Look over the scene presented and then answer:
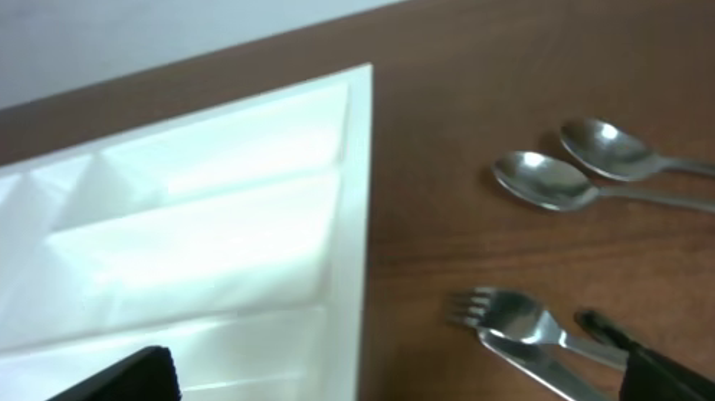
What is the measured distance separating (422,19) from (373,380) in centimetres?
41.4

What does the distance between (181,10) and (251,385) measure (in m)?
0.537

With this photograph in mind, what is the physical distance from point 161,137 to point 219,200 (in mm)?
128

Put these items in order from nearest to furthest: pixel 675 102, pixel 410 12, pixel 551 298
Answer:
pixel 551 298 < pixel 675 102 < pixel 410 12

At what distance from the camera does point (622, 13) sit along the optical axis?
0.406 meters

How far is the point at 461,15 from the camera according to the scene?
501 mm

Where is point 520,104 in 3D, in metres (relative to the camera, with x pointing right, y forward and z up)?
(0.132, 0.367, 0.078)

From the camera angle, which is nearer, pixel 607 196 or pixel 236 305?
pixel 607 196

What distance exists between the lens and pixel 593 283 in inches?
9.62

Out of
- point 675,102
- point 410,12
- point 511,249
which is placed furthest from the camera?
point 410,12

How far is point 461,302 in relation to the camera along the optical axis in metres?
0.266

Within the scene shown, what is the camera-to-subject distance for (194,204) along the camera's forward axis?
1.113ft

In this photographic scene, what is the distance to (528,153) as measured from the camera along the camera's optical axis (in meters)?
0.301

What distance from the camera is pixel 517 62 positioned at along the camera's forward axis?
40.8cm

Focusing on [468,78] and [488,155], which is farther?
[468,78]

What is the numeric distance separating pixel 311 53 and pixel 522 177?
34.4cm

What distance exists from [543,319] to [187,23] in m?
0.603

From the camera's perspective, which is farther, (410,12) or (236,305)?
(410,12)

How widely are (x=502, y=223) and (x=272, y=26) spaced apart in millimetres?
469

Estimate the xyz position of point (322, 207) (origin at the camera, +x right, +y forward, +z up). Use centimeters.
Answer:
(-2.3, 33.3, -0.5)

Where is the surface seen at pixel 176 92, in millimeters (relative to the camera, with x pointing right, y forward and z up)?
(-228, 608, 137)

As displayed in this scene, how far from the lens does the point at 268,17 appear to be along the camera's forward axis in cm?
62.4

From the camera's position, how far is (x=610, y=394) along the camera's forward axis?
20.5 centimetres
